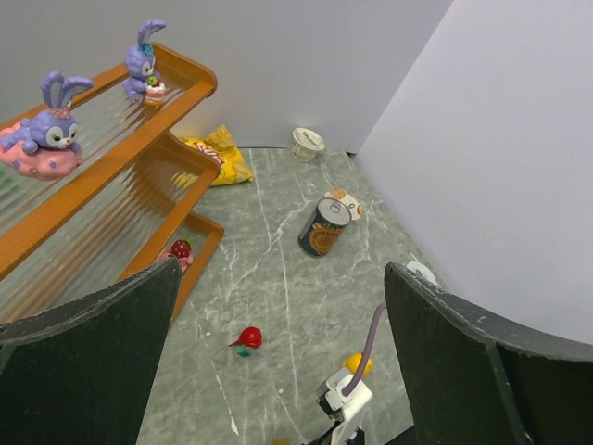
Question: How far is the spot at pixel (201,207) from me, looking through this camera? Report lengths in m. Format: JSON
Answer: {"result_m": 0.740}

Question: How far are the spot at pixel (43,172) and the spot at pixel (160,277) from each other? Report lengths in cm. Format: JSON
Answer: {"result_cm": 22.4}

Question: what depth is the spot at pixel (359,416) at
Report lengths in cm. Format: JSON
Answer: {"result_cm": 37.6}

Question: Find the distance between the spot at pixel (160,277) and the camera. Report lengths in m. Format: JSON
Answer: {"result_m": 0.130}

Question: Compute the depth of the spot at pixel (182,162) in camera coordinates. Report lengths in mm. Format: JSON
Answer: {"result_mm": 588}

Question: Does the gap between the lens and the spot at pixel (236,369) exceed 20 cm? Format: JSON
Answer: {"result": true}

